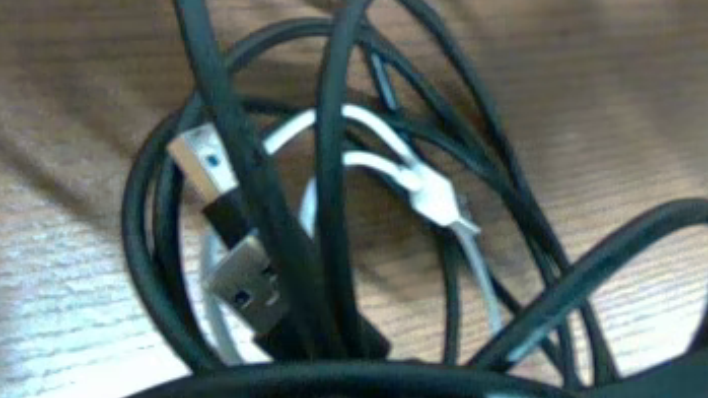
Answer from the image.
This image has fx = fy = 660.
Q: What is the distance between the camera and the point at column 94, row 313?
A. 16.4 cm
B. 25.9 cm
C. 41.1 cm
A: A. 16.4 cm
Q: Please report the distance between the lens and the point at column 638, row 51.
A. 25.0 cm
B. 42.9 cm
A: A. 25.0 cm
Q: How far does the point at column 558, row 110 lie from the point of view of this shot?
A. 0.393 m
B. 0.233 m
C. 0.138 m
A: B. 0.233 m
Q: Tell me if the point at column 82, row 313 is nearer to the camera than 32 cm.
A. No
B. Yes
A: B. Yes
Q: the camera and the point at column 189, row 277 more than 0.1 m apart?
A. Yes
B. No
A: A. Yes
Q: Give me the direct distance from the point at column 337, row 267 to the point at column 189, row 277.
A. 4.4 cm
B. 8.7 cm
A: B. 8.7 cm
